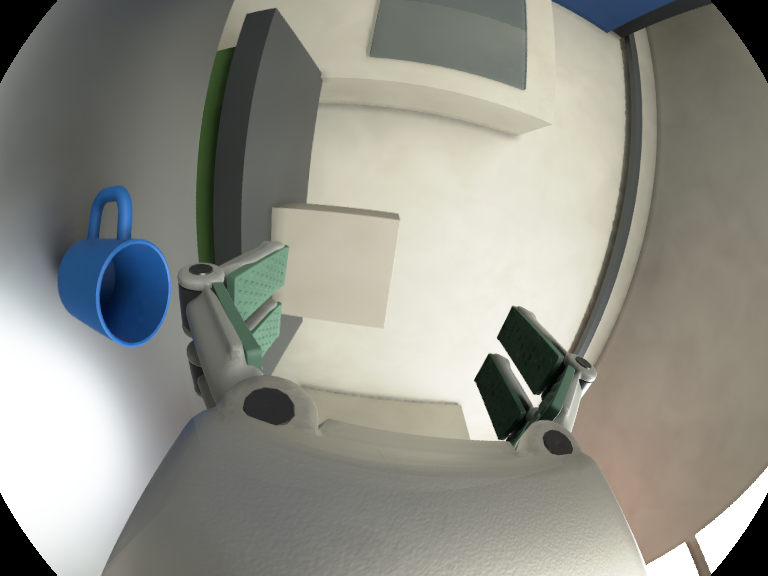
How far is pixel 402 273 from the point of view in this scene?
1.378m

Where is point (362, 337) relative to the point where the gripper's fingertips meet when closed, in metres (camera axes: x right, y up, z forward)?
(-0.132, -0.276, 1.403)

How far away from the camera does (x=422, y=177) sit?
1192 millimetres

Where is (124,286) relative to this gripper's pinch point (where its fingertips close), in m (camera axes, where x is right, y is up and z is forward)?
(-0.223, 0.018, 0.016)

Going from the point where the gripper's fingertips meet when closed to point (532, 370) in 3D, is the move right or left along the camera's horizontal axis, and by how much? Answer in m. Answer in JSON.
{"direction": "right", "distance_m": 0.058}

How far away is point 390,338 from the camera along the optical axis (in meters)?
1.529

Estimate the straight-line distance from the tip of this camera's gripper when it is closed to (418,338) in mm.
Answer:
1439

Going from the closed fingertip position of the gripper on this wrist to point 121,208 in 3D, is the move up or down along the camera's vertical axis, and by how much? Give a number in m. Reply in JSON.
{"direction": "up", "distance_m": 0.066}

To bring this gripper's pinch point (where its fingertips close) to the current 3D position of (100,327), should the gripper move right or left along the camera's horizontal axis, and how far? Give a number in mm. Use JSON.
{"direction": "left", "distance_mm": 169}

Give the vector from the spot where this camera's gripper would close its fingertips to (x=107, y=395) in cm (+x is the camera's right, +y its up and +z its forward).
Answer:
(-30.0, -9.8, 2.1)

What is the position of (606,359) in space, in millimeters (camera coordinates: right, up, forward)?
(1760, -565, 1495)

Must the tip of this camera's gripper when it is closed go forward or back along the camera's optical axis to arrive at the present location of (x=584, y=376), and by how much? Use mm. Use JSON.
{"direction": "back", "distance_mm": 56}

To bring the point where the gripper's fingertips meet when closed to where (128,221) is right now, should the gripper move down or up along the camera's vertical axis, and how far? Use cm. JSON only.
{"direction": "up", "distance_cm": 5.9}

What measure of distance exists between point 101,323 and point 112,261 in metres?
0.102

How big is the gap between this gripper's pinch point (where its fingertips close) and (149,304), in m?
0.185

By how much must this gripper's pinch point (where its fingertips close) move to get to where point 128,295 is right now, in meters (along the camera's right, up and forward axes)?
(-0.215, 0.011, 0.015)

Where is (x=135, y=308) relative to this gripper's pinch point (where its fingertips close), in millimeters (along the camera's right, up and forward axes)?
(-200, 1, 12)

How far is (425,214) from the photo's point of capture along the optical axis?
1260 mm

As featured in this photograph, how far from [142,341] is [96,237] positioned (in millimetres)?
91

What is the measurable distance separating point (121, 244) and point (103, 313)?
9.7 cm
